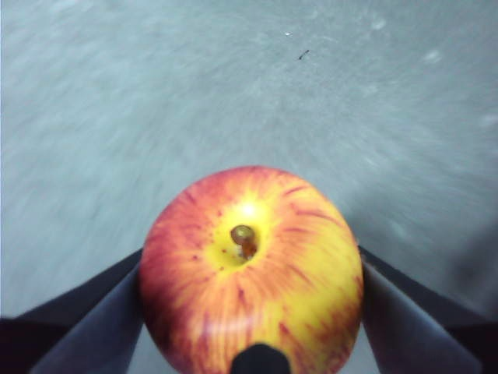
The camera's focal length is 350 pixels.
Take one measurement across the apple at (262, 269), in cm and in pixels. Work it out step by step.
Actual span ≈ 6.5 cm
Opposite edges: (139, 269), (362, 269)
Span in pixels = 362 - 139 = 223 px
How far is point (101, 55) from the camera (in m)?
0.36
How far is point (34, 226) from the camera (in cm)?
29.2
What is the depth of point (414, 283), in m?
0.10
